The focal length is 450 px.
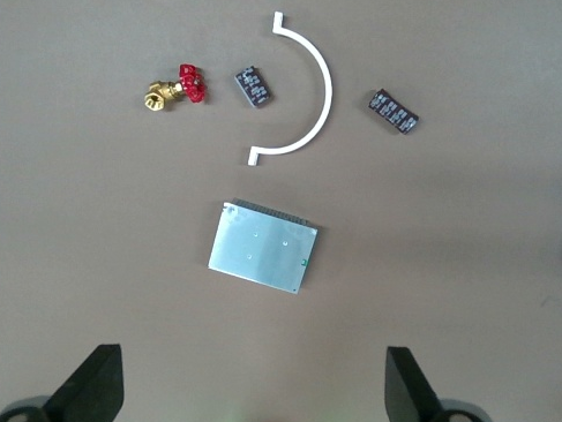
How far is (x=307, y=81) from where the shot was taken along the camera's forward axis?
1.935 feet

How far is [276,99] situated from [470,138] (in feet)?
0.87

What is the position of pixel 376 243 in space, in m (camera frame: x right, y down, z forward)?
(0.136, 0.046, 0.636)

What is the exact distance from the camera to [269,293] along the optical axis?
66.5 centimetres

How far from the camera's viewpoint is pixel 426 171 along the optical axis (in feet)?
1.99

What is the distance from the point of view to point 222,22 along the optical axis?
580mm

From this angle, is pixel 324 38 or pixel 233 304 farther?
pixel 233 304

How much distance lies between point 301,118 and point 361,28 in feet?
0.45

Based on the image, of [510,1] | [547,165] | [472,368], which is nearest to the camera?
[510,1]

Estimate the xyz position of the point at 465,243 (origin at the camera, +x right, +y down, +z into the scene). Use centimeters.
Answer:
(25.9, 4.6, 62.7)

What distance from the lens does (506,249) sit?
2.051 feet

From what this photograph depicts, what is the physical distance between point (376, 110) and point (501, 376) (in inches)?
17.45

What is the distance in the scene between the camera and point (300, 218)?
635 millimetres

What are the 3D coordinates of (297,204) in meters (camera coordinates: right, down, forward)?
(0.023, -0.009, 0.630)

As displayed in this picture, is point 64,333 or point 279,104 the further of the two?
point 64,333

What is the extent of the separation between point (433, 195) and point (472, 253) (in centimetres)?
10.2

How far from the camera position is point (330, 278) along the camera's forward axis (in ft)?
2.14

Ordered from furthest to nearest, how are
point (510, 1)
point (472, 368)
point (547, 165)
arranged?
point (472, 368)
point (547, 165)
point (510, 1)

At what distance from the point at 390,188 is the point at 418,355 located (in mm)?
260

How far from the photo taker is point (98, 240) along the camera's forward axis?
665 mm

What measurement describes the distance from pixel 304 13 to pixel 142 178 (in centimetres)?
31.6

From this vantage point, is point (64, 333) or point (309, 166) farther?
point (64, 333)

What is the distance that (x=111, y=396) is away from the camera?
145 mm
